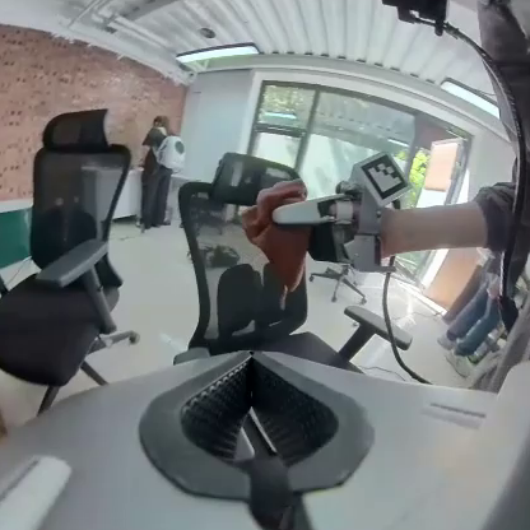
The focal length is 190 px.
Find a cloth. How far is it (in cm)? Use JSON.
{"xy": [284, 246], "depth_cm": 25.6}
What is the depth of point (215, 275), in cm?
58.6
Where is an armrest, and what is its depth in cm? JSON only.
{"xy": [80, 260], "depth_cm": 36.4}
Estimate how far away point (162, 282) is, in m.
1.55
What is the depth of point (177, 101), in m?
2.74
